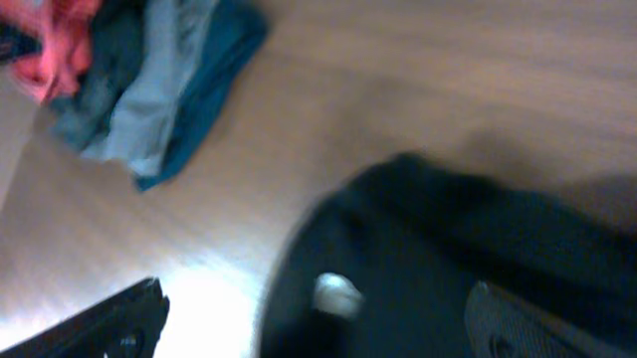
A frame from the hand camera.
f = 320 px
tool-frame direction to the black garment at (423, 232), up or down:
down
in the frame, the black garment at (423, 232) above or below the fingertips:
above
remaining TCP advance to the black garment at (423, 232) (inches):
4.6
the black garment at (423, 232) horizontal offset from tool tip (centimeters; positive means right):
7.4
